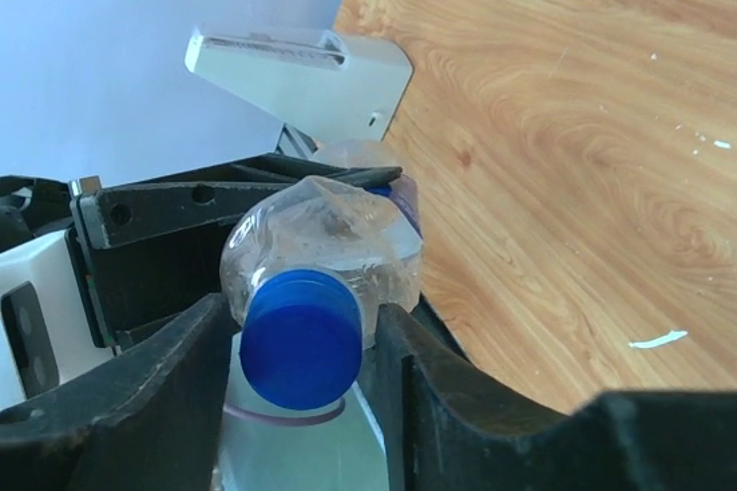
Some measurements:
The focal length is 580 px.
A gripper closing on the dark blue cap needs an opening of about 28 millimetres.
The Euclidean distance from the dark blue cap at pixel (x=300, y=341) to the bottle at pixel (x=289, y=253) measures 45 millimetres.
